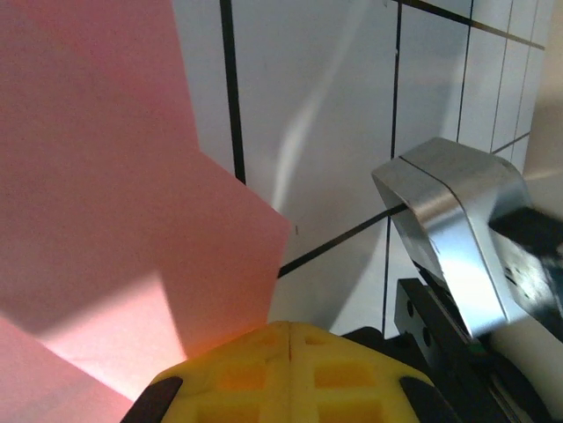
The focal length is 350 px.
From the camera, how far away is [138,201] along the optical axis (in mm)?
84

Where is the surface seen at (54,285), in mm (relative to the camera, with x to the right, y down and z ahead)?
(-48, 15, 73)

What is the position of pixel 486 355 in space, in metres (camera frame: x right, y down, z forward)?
(0.065, 0.045, 0.108)

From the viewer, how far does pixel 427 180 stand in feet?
0.281

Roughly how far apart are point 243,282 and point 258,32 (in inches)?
3.02

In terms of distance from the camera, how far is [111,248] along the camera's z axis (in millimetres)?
81

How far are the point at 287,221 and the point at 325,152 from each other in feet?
0.105

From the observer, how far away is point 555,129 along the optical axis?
18.82 inches

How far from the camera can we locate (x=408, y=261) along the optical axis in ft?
0.714

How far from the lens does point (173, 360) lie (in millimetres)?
100

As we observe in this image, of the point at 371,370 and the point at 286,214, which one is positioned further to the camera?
the point at 286,214

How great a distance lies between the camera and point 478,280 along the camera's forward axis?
0.084 metres

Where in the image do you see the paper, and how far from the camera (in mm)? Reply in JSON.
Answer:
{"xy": [114, 194], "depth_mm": 79}

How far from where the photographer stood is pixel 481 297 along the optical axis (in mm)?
86

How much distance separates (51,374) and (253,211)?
66mm

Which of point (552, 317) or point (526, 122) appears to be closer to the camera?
point (552, 317)

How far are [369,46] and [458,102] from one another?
12.3 cm

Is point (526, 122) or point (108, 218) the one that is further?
point (526, 122)
